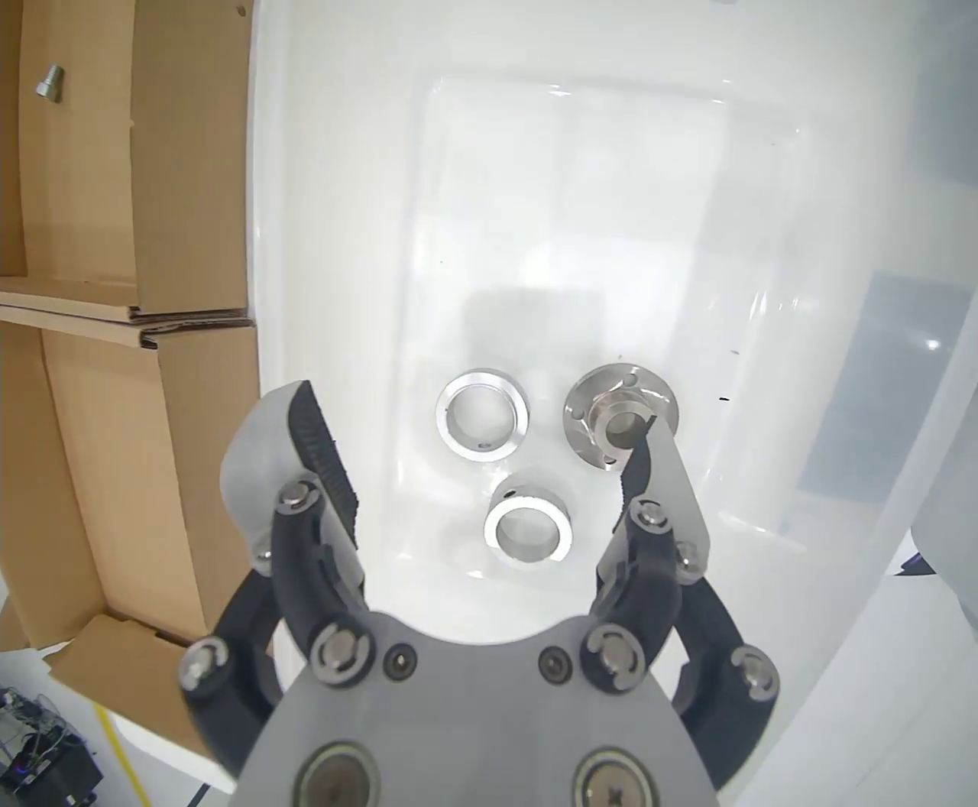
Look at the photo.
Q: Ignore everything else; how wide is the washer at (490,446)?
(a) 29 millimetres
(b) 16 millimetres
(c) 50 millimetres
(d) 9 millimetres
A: c
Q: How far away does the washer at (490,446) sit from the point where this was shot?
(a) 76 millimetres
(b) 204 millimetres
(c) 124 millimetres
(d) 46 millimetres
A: b
